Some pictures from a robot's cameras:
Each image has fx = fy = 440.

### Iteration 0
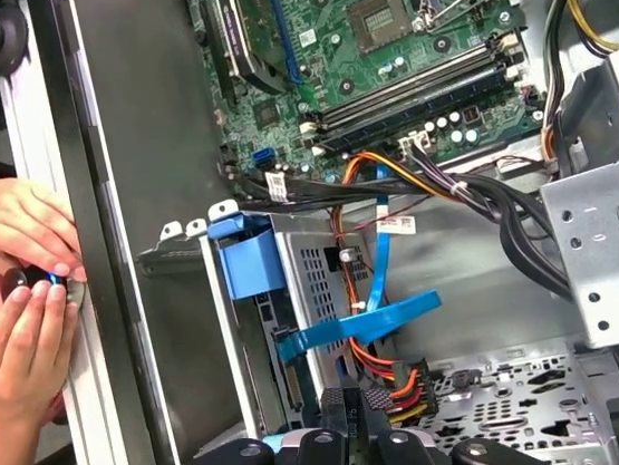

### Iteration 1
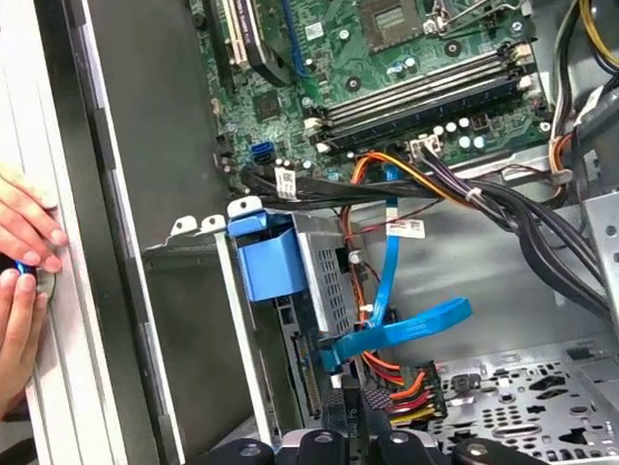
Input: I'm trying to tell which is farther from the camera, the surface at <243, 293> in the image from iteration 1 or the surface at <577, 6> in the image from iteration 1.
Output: surface at <577, 6> in the image from iteration 1

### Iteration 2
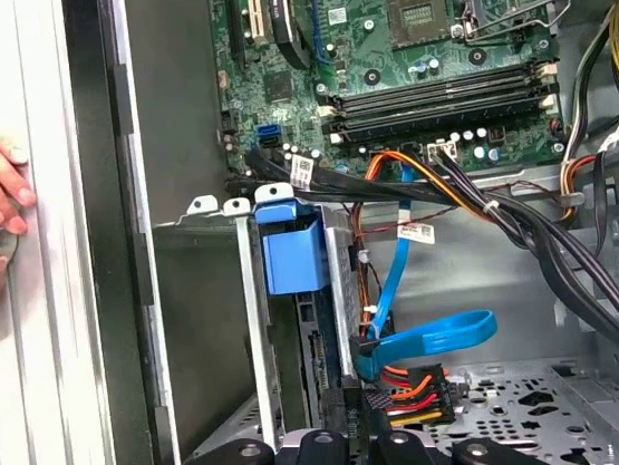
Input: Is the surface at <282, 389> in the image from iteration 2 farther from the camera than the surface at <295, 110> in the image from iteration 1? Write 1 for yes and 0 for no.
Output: 0
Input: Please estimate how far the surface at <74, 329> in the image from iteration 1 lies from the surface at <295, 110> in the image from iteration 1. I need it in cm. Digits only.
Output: 31.2
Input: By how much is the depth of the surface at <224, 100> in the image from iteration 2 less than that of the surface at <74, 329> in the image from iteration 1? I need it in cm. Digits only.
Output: 9.5
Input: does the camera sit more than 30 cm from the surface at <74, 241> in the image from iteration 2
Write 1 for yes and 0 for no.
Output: 1
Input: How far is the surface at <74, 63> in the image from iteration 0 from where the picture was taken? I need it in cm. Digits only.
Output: 24.7
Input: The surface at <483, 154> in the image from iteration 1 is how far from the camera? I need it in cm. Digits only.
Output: 30.7
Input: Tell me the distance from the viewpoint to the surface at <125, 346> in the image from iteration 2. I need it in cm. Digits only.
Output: 19.2
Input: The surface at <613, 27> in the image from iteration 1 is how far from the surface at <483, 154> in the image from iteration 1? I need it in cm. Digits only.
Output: 11.8
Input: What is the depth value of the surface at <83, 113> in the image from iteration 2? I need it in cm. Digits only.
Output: 19.8
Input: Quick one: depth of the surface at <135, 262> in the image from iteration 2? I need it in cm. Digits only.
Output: 19.6
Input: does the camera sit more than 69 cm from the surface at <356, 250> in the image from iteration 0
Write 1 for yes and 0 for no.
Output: 0
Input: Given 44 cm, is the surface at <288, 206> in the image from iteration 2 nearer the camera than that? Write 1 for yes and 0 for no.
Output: 1
